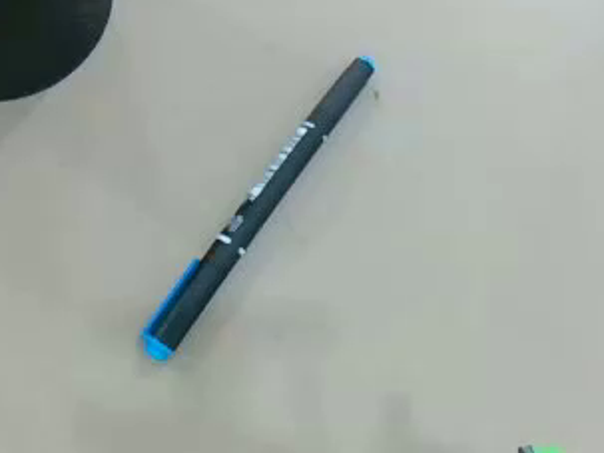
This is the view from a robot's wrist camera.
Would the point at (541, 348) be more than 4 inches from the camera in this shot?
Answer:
yes
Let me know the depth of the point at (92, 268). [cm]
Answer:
Depth: 24.0 centimeters.
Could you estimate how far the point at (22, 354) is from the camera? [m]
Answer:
Approximately 0.231 meters.
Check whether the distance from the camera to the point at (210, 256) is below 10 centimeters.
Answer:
no
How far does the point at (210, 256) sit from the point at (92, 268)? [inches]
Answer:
roughly 1.6 inches
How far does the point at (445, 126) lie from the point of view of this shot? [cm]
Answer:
Estimated at 27.0 centimeters.
